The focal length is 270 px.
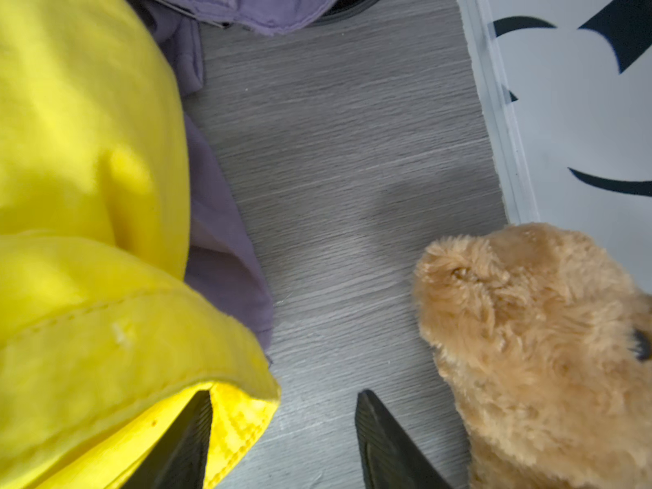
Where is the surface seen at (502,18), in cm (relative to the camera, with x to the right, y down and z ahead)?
(13.8, -16.7, 23.9)

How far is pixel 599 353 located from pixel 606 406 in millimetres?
20

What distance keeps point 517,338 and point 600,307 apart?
0.114 feet

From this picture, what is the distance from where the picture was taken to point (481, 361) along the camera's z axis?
0.455ft

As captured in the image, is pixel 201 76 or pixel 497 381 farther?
pixel 201 76

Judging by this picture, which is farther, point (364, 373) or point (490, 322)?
point (364, 373)

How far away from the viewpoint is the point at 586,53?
254mm

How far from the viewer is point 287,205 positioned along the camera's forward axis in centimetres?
19.3

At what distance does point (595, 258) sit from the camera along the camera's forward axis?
5.65 inches

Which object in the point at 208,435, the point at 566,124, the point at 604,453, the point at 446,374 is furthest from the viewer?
the point at 566,124

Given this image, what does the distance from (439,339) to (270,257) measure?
0.364 ft

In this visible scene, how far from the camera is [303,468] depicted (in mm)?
188

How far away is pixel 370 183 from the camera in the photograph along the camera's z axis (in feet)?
0.675

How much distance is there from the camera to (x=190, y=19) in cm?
17.8

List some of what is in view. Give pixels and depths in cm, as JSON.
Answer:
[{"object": "brown teddy bear", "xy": [547, 360], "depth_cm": 13.4}]

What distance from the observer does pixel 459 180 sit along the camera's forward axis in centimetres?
22.2

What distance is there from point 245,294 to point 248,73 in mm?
146

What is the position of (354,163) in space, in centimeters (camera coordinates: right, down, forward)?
(1.9, -5.5, 20.4)
